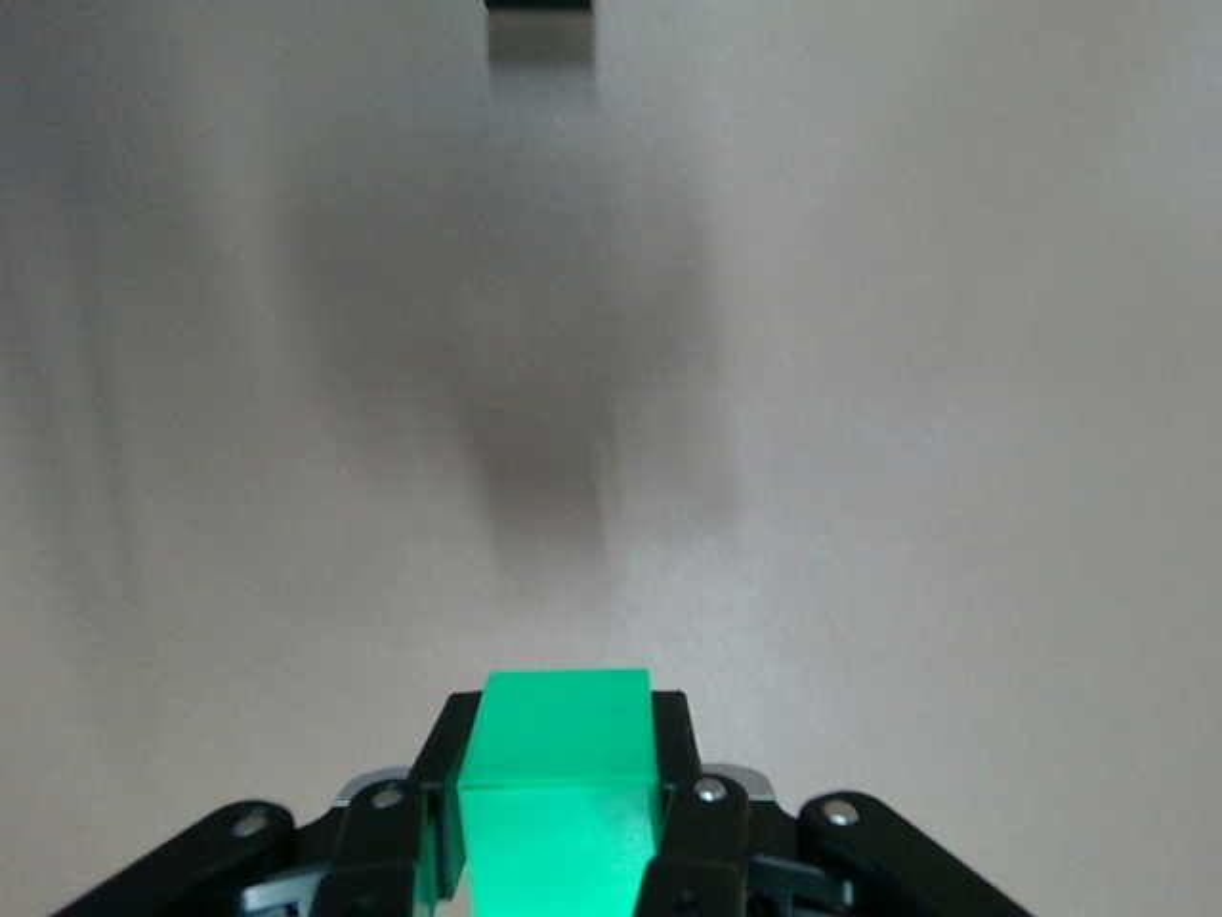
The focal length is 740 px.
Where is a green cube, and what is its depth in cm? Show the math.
Position in the image: (562, 793)
Endpoints: (459, 793), (657, 793)
Span in the image = 657 - 459 = 198 px
Actual span ~ 3.3 cm
Distance from the camera = focal length * actual span / span in the image = 740 * 3.3 / 198 = 12.3 cm
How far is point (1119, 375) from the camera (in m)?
0.247
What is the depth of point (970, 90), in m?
0.238
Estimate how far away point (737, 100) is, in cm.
23.8
